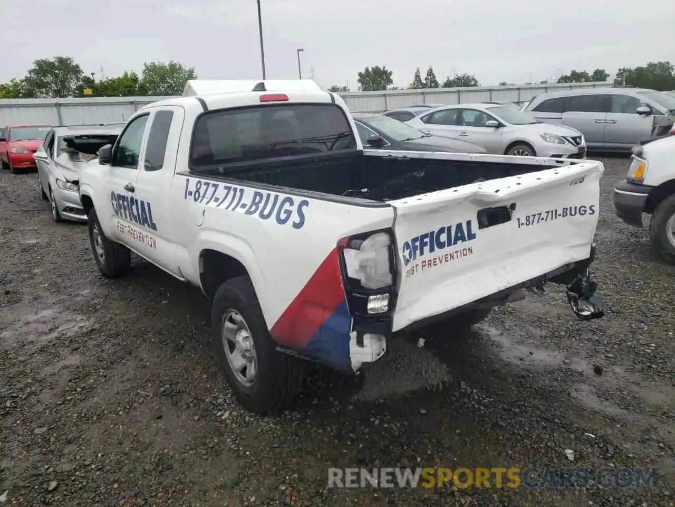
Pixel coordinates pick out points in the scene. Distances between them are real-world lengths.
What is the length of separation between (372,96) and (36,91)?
5116cm

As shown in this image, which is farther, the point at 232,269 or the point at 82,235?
the point at 82,235

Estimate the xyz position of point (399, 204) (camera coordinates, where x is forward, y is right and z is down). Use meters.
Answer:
(2.39, 0.28, -0.22)

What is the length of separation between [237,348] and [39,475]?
1.23m

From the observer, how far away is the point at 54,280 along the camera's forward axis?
6.13 metres

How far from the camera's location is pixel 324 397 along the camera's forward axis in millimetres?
3379

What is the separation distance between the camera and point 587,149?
13.9m

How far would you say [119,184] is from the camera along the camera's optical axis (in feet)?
15.7

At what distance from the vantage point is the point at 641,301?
15.1 feet

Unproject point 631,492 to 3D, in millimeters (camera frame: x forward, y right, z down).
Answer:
(2492, 1392, 1130)

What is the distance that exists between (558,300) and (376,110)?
27.0 m

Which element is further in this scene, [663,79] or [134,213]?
[663,79]

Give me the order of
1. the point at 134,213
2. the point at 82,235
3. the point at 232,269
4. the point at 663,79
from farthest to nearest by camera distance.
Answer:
the point at 663,79 → the point at 82,235 → the point at 134,213 → the point at 232,269

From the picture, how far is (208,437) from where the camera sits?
3064mm

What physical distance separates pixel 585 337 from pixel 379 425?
197cm

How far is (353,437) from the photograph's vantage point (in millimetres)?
2980

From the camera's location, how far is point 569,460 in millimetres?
2725

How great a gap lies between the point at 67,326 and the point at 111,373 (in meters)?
1.24

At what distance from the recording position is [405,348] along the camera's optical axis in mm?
3830

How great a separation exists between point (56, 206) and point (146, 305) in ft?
16.1

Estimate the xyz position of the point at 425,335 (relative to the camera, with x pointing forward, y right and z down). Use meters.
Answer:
(3.02, 0.51, 0.47)

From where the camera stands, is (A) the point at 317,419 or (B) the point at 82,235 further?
(B) the point at 82,235

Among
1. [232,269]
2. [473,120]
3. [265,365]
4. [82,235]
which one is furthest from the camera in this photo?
[473,120]
